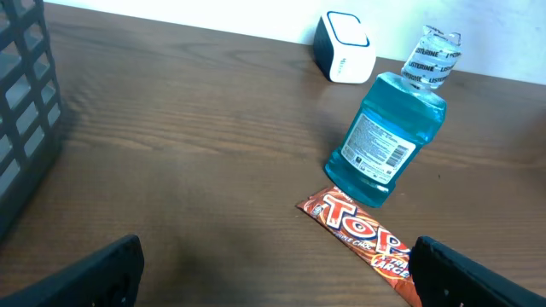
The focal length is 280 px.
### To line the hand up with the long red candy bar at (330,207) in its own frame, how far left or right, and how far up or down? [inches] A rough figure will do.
right 2; down 4

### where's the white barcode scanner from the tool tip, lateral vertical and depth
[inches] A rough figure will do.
right 5; up 1; forward 17

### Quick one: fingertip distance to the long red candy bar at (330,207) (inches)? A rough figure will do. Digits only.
8

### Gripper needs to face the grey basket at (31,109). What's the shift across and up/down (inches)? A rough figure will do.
left 7; up 1

